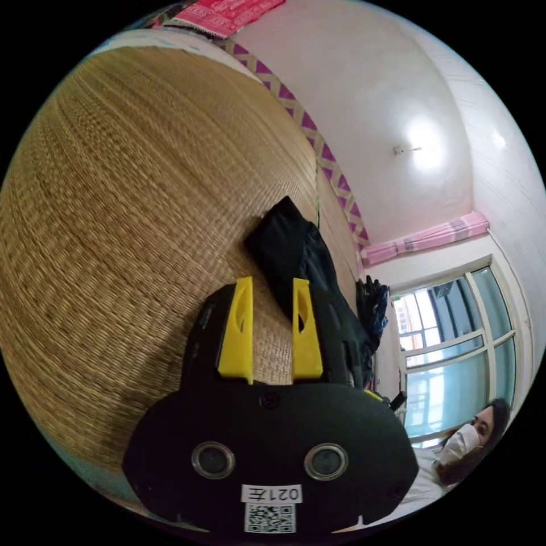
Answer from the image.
Q: I'm trying to figure out if the spot at (350, 252) or the spot at (148, 274) is closer to the camera. Which?
A: the spot at (148, 274)
Q: Check whether the distance from the camera to the spot at (142, 245) is below 1.9 inches. (yes/no)
A: no
Q: which one is more distant the spot at (247, 196) or the spot at (396, 368)
A: the spot at (396, 368)
Q: Tell me if the spot at (188, 183) is nearer to the camera than 9 inches. (yes/no)
A: yes
Q: what depth is the spot at (238, 251) at
Give it in inches. Roughly is fine.
A: 7 inches
